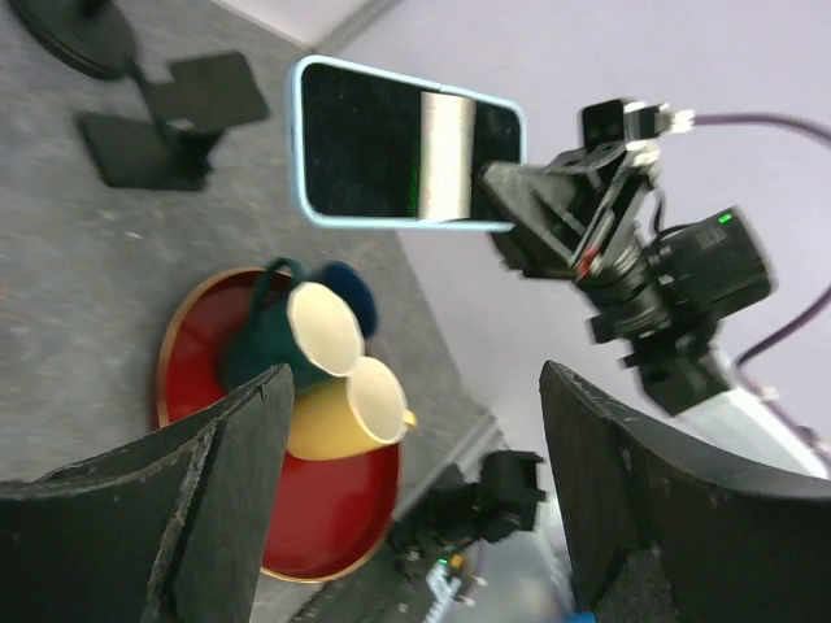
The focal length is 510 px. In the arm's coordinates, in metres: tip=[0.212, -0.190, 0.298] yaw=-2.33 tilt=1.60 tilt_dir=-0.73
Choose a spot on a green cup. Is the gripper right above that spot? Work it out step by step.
Green cup: pixel (307, 330)
Going straight down, the gripper lands at: (7, 562)
Gap right in the picture ~ 0.089 m
Gap up in the picture ~ 0.170 m
Picture right, in the arm's axes = (cos(yaw), sin(yaw)) = (cos(-2.33), sin(-2.33)) = (-0.688, -0.725)
Picture up, in the arm's axes = (-sin(yaw), cos(yaw)) = (0.725, -0.688)
Move = gap right * picture right + gap up * picture up = 0.089 * (-0.688, -0.725) + 0.170 * (0.725, -0.688) = (0.062, -0.181) m
Target = tip + move = (0.212, -0.190) + (0.062, -0.181) = (0.274, -0.371) m
Distance to move = sqrt(0.062**2 + (-0.181)**2) = 0.191 m
Lined up (within 0.02 m)? 0.191 >= 0.02, so no
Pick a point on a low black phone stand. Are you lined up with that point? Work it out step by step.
Low black phone stand: pixel (212, 96)
Going straight down, the gripper lands at: (7, 562)
Gap right in the picture ~ -0.052 m, ignoring height (the point only appears right of the landing spot because of the viewpoint)
Gap up in the picture ~ 0.335 m
Picture right, in the arm's axes = (cos(yaw), sin(yaw)) = (cos(-2.33), sin(-2.33)) = (-0.688, -0.725)
Picture up, in the arm's axes = (-sin(yaw), cos(yaw)) = (0.725, -0.688)
Move = gap right * picture right + gap up * picture up = -0.052 * (-0.688, -0.725) + 0.335 * (0.725, -0.688) = (0.279, -0.193) m
Target = tip + move = (0.212, -0.190) + (0.279, -0.193) = (0.491, -0.383) m
Distance to move = sqrt(0.279**2 + (-0.193)**2) = 0.339 m
Lined up (within 0.02 m)? 0.339 >= 0.02, so no
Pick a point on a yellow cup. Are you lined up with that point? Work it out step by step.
Yellow cup: pixel (351, 415)
Going straight down, the gripper lands at: (7, 562)
Gap right in the picture ~ 0.161 m
Gap up in the picture ~ 0.133 m
Picture right, in the arm's axes = (cos(yaw), sin(yaw)) = (cos(-2.33), sin(-2.33)) = (-0.688, -0.725)
Picture up, in the arm's axes = (-sin(yaw), cos(yaw)) = (0.725, -0.688)
Move = gap right * picture right + gap up * picture up = 0.161 * (-0.688, -0.725) + 0.133 * (0.725, -0.688) = (-0.014, -0.208) m
Target = tip + move = (0.212, -0.190) + (-0.014, -0.208) = (0.198, -0.398) m
Distance to move = sqrt((-0.014)**2 + (-0.208)**2) = 0.208 m
Lined up (within 0.02 m)? 0.208 >= 0.02, so no
